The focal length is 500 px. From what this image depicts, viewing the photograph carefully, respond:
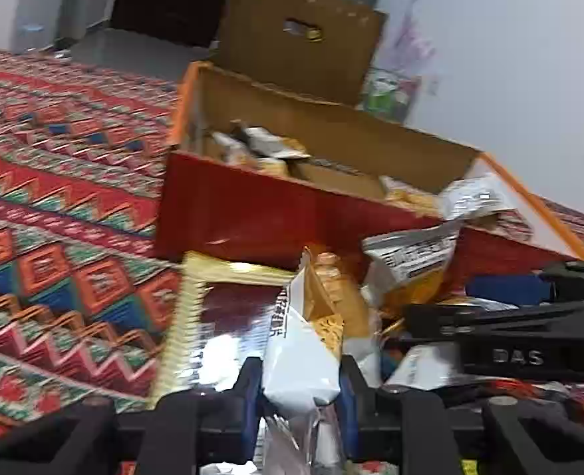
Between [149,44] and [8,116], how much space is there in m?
4.08

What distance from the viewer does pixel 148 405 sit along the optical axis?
20.0cm

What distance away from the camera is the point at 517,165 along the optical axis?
4.302 feet

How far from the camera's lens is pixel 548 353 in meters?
0.18

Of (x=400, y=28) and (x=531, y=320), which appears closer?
(x=531, y=320)

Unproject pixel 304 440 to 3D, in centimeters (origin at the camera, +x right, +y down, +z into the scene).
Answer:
(0.3, 5.3, 12.3)

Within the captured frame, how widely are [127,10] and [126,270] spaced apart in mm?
4688

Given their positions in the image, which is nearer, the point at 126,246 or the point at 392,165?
the point at 126,246

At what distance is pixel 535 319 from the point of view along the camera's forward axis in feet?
0.63

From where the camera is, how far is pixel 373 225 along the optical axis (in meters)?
0.29

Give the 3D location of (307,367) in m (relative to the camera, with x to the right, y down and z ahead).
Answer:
(0.004, 0.034, 0.126)

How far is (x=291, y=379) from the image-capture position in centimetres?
12.3

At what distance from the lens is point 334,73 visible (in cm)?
119.2

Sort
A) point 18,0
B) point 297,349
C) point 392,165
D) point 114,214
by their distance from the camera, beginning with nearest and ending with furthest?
point 297,349
point 114,214
point 392,165
point 18,0

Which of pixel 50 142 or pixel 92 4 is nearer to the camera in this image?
pixel 50 142

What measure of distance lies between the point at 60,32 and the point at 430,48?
105.25 inches

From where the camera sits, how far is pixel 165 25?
4295mm

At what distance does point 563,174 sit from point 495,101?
1.497 feet

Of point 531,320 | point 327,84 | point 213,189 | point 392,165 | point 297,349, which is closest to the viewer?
point 297,349

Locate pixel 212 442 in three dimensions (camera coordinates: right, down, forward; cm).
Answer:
(-1.6, 4.0, 9.2)

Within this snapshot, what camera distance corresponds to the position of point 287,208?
0.28 meters

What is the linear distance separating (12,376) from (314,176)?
1.162 feet

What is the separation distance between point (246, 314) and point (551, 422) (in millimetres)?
201
